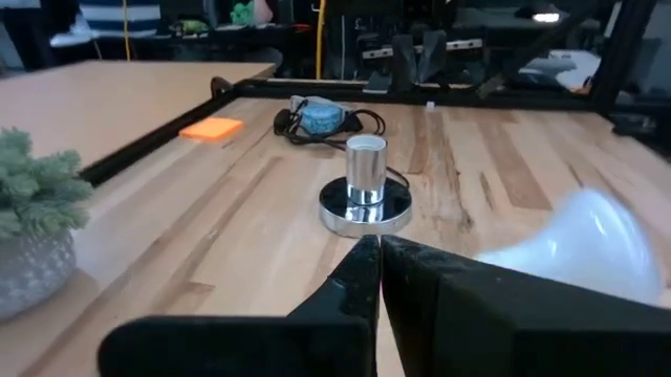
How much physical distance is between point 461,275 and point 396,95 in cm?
67.3

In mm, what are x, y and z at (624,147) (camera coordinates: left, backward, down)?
(-431, -506, -68)

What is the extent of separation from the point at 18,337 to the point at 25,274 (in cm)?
4.4

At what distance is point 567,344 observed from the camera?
0.113 ft

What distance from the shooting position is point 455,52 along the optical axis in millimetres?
495

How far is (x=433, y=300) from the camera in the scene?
63 mm

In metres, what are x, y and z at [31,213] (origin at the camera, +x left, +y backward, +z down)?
(0.194, -0.213, 0.013)

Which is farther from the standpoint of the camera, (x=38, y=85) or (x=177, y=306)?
(x=38, y=85)

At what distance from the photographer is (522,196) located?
15.34 inches

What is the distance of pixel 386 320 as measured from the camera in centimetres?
24.2

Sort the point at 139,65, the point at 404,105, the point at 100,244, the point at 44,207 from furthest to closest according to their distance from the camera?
the point at 139,65 → the point at 404,105 → the point at 100,244 → the point at 44,207

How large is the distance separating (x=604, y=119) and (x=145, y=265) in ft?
2.457

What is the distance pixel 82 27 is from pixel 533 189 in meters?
2.859

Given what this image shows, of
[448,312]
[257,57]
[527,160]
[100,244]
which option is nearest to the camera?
[448,312]

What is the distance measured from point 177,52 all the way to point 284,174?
2189mm

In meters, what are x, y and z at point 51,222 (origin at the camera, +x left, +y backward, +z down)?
(0.187, -0.218, 0.020)

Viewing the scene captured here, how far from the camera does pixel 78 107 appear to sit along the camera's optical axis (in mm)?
701

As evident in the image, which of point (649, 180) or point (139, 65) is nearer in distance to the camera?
point (649, 180)

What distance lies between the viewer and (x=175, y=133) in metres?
0.561

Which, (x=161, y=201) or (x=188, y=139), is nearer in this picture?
(x=161, y=201)

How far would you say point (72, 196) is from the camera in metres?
0.253

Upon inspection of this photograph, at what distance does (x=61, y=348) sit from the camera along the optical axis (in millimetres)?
226

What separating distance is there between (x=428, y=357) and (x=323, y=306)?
0.023 m
